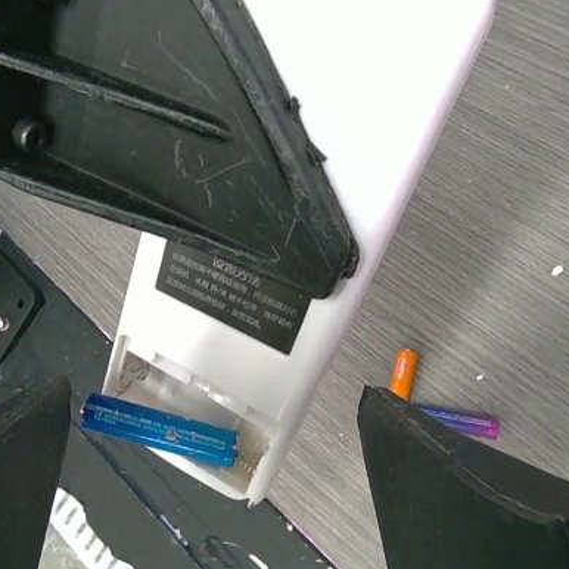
longest dimension the blue battery at (134, 422)
(in millimeters) Just the number.
Answer: 42
quick check: the blue battery at (134, 422) or the purple battery at (475, 425) closer to cam?
Answer: blue battery
Give me the depth of the orange battery at (406, 366). (in millimeters) Just the number.
Answer: 293
